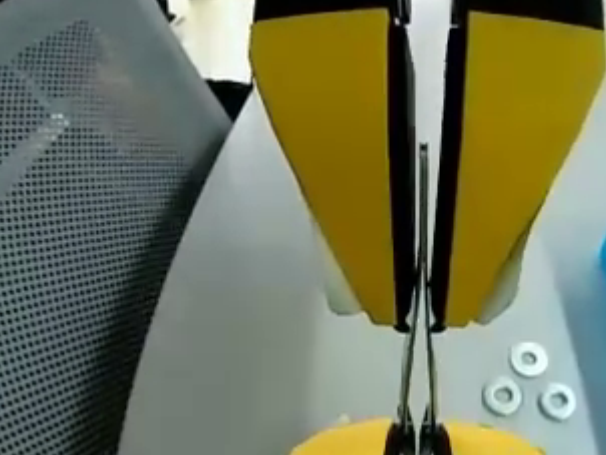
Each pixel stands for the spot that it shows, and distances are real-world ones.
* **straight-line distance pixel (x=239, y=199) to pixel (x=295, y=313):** 3.4 in.
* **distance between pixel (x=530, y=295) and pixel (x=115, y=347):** 8.2 in.
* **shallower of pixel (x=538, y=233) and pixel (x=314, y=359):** Pixel (x=314, y=359).
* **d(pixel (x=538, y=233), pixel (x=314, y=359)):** 5.1 in.
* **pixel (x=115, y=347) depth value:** 8.0 in.
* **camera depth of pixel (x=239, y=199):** 9.6 in.
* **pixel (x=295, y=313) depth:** 7.2 in.
